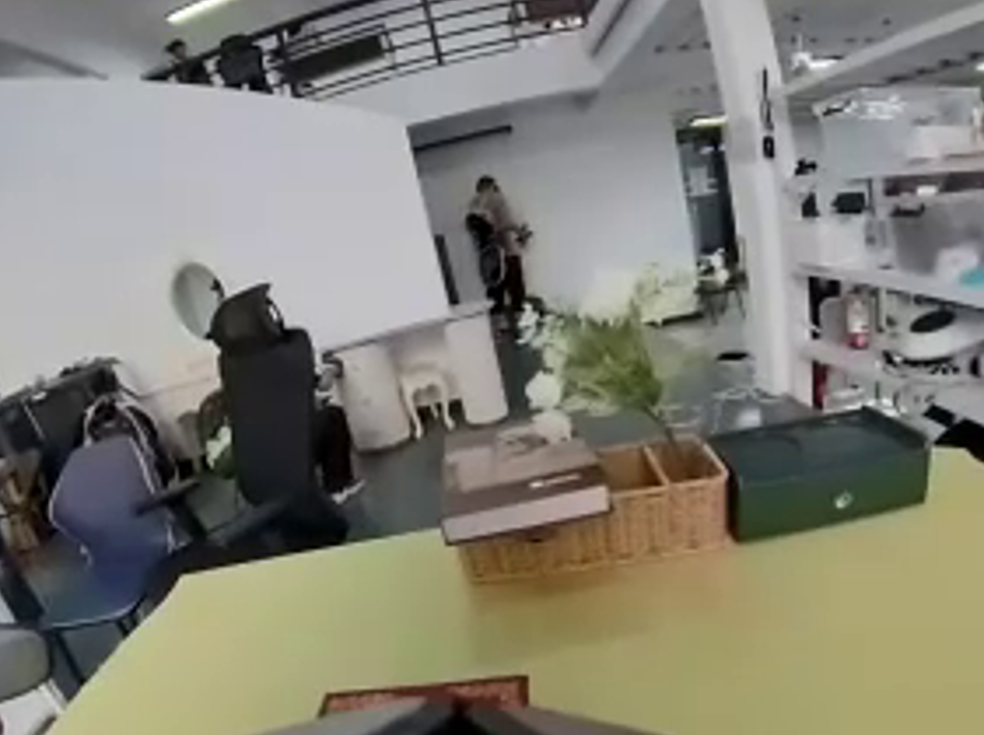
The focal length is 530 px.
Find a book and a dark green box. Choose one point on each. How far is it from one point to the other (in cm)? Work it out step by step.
Book: at (509, 481), depth ~ 52.1 cm
Dark green box: at (831, 467), depth ~ 50.4 cm
Difference across the image ~ 35.2 cm
Depth difference = 52.1 - 50.4 = 1.7 cm
Total distance = sqrt(difference across the image**2 + depth difference**2) = sqrt(35.2**2 + 1.7**2) = 35.2 cm
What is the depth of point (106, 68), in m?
4.843
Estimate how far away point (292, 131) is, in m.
3.121
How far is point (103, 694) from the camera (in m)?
0.536
